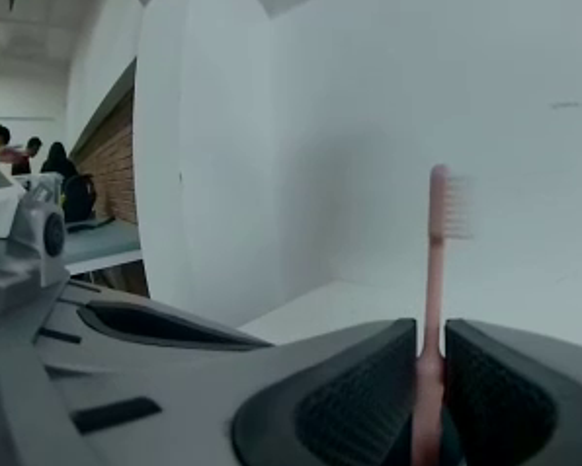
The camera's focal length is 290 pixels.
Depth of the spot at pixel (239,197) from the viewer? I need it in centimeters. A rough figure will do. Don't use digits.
sixty-four centimetres
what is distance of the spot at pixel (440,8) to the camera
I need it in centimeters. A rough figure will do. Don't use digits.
thirty-one centimetres
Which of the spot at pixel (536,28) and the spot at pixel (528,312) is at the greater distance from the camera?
the spot at pixel (528,312)
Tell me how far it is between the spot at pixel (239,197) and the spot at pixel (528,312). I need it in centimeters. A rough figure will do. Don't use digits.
fifty-six centimetres
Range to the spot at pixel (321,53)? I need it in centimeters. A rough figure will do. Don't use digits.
fifty centimetres
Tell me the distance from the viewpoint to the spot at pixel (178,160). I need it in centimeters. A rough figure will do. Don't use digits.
fifty-six centimetres
